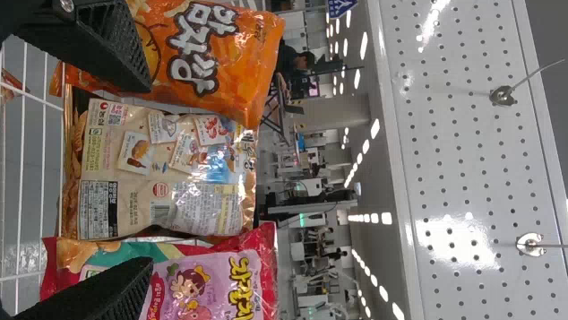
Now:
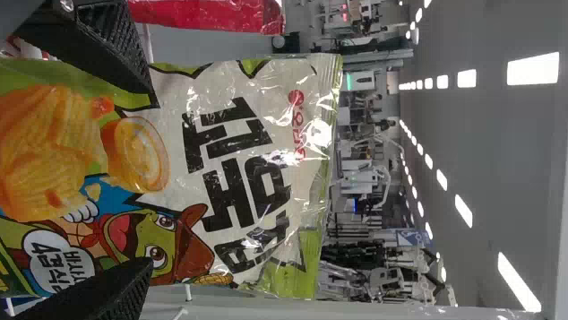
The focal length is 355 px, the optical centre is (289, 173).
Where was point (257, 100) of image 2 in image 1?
out of view
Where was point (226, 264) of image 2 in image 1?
out of view
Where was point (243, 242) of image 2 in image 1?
out of view
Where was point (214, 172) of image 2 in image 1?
out of view
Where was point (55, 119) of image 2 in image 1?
out of view
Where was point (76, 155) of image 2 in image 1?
out of view
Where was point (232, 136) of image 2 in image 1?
out of view
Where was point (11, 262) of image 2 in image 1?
out of view
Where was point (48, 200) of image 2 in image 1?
out of view
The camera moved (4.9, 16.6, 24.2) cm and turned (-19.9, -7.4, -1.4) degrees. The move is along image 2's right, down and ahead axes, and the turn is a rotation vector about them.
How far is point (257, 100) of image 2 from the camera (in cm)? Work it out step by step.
Same point in image 1: out of view, so can't triangulate
Depth ≈ 21.0 cm
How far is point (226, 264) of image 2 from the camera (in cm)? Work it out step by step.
Same point in image 1: out of view, so can't triangulate
Depth ≈ 21.8 cm
